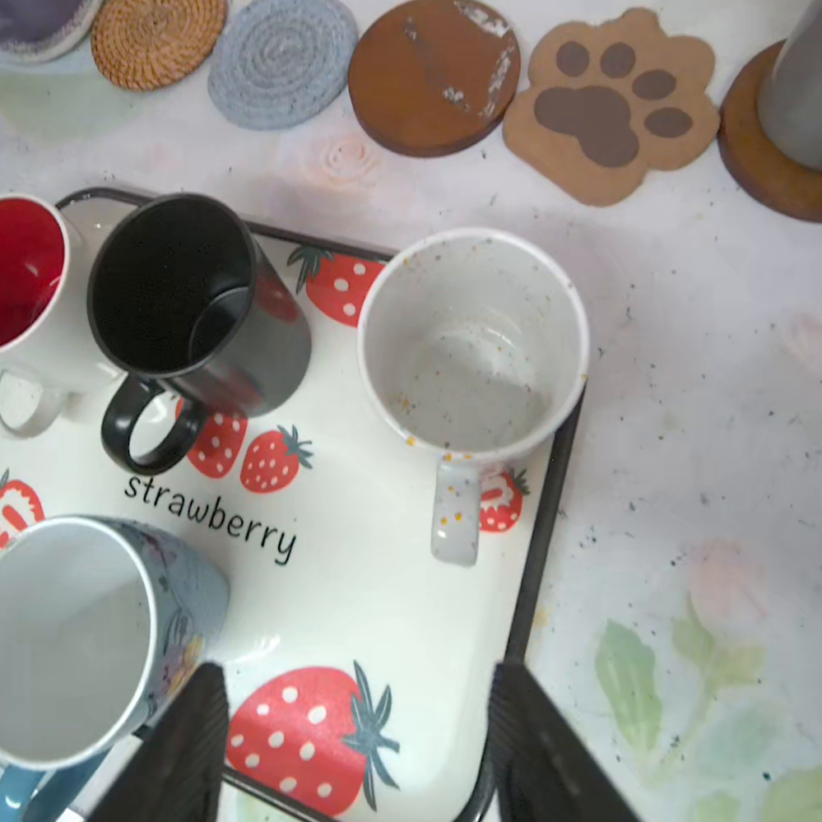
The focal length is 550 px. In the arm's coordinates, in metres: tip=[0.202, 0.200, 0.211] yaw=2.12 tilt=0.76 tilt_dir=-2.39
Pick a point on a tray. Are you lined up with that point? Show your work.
Tray: pixel (378, 588)
Going straight down, the gripper lands at: (422, 589)
Gap right in the image: about -0.022 m
Gap up in the image: about 0.000 m
Image right, in the arm's axes = (cos(yaw), sin(yaw)) = (cos(2.12), sin(2.12)) = (-0.522, 0.853)
Image up, in the arm's axes = (-sin(yaw), cos(yaw)) = (-0.853, -0.522)
Move = gap right * image right + gap up * image up = -0.022 * (-0.522, 0.853) + 0.000 * (-0.853, -0.522) = (0.011, -0.019) m
Target = tip + move = (0.202, 0.200) + (0.011, -0.019) = (0.213, 0.181) m
Distance to move = sqrt(0.011^2 + (-0.019)^2) = 0.022 m
Lined up (within 0.02 m)? 0.022 >= 0.02, so no
